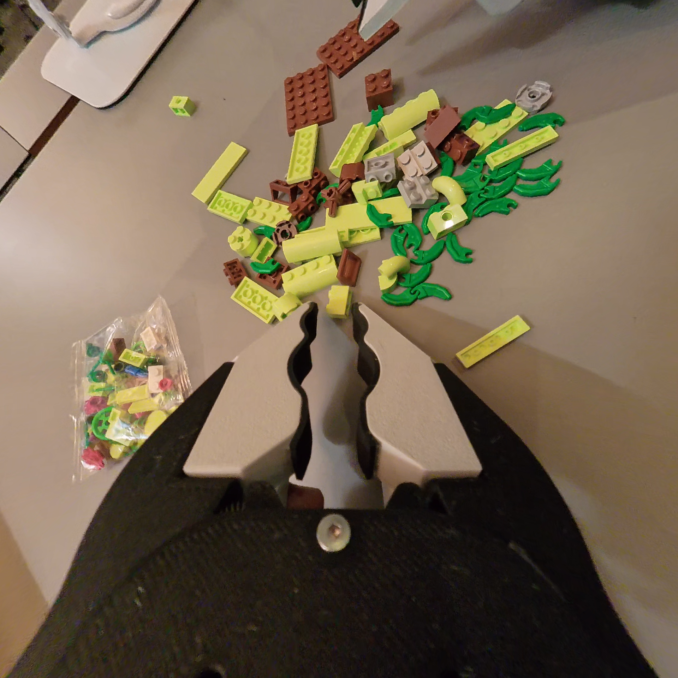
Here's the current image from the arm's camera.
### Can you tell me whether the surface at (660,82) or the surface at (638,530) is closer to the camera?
The surface at (638,530).

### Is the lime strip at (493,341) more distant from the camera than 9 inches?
No.

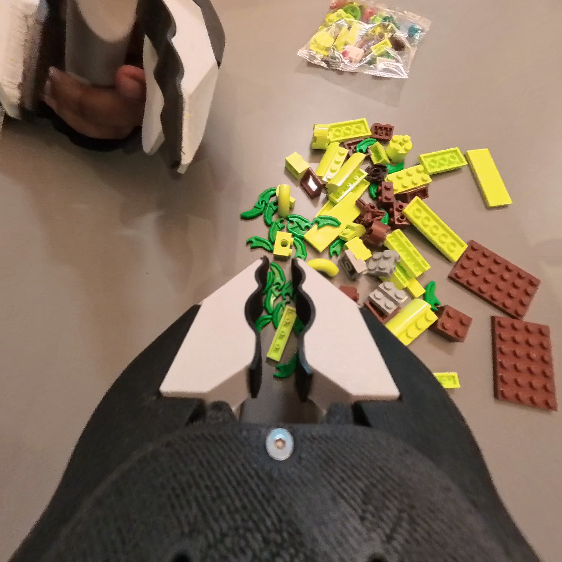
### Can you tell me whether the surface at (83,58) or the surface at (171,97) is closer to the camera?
The surface at (171,97).

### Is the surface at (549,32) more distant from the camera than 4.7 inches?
Yes.

